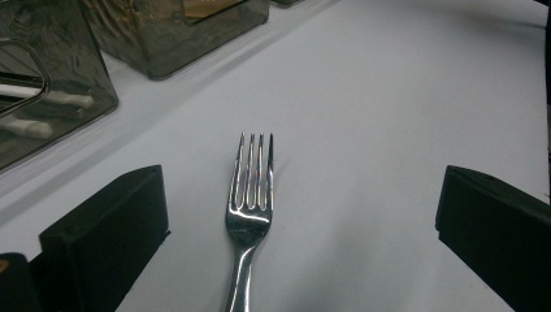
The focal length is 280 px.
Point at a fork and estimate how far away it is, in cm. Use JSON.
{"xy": [251, 208], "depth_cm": 15.3}
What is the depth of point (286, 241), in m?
0.144
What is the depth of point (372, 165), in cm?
18.2
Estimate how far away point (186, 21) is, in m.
0.207
